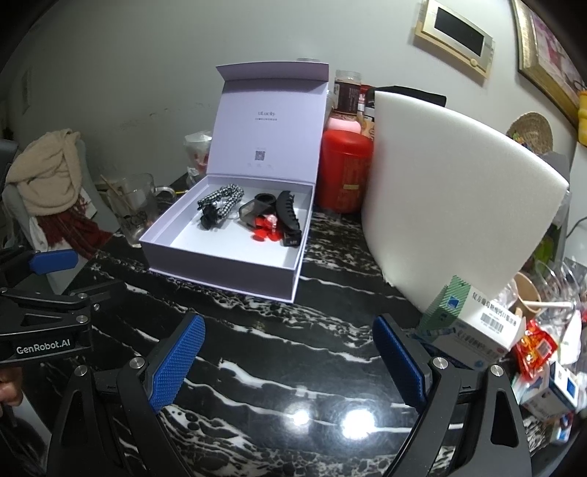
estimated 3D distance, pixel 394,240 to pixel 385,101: 211mm
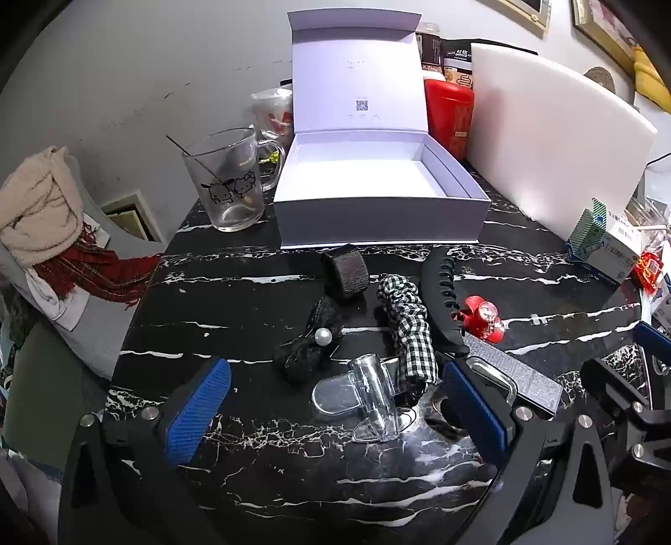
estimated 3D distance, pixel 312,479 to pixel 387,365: 92mm
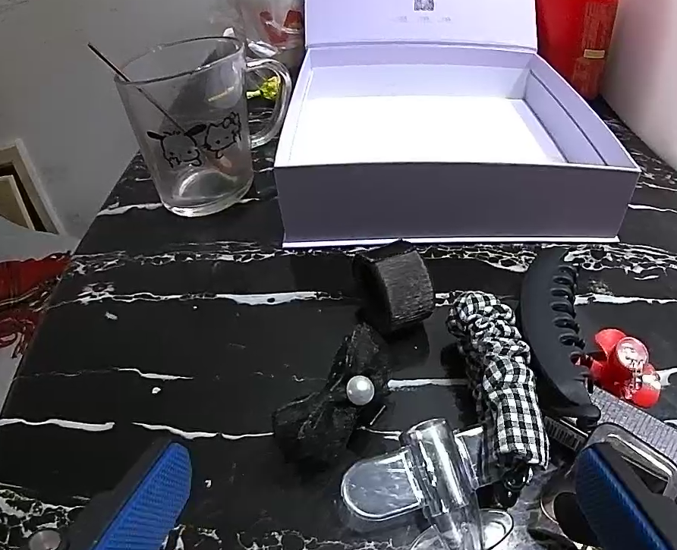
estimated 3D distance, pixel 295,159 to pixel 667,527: 319mm
